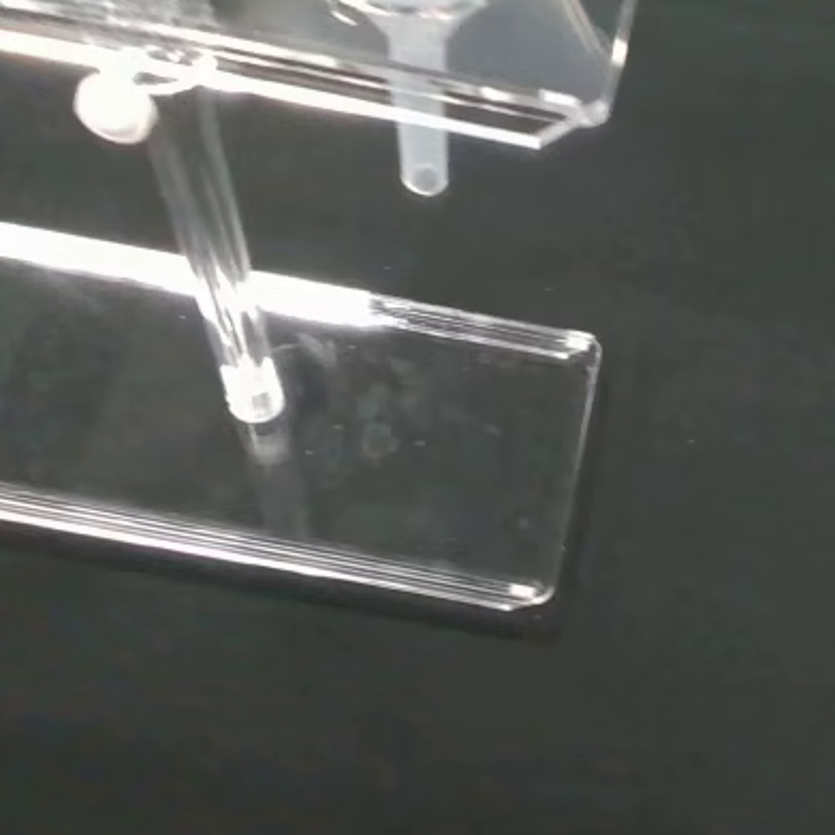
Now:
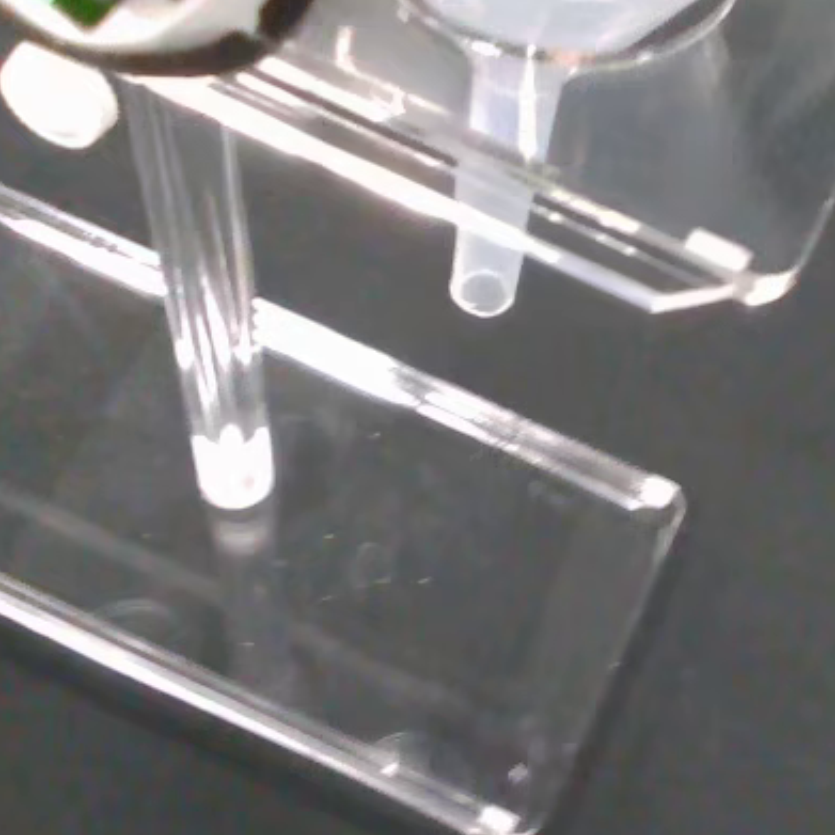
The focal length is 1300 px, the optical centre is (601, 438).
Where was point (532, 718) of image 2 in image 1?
[524, 522]
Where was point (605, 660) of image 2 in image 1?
[569, 470]
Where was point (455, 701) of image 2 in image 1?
[463, 523]
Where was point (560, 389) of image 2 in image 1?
[488, 279]
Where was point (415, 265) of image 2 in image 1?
[350, 209]
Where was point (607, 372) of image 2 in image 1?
[521, 258]
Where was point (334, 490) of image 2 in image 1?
[332, 392]
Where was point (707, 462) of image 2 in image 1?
[615, 308]
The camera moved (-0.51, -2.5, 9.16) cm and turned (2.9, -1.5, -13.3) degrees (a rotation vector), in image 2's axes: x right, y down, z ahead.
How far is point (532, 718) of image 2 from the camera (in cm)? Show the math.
Match in image 1: (524, 522)
Lens distortion: small
With the camera's turn undone = (524, 522) rotated by (-2.9, 1.5, 13.3) degrees = (533, 571)
Shift in y = 571 − 718 = -147 px
Pixels from centre = 571 − 438 = 133 px
Depth = (focal length × move down − pixels from centre × move ahead) ÷ shift = (1300 × (-2.5) − 133 × 9.16) ÷ (-147) = (-3250 − 1218.28) ÷ (-147) = -4468.28 ÷ (-147) = 30.4 cm
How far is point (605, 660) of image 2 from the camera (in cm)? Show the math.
Match in image 1: (569, 470)
Lens distortion: small
With the camera's turn undone = (569, 470) rotated by (-2.9, 1.5, 13.3) degrees = (589, 531)
Shift in y = 531 − 660 = -129 px
Pixels from centre = 531 − 438 = 93 px
Depth = (focal length × move down − pixels from centre × move ahead) ÷ shift = (1300 × (-2.5) − 93 × 9.16) ÷ (-129) = (-3250 − 851.88) ÷ (-129) = -4101.88 ÷ (-129) = 31.8 cm
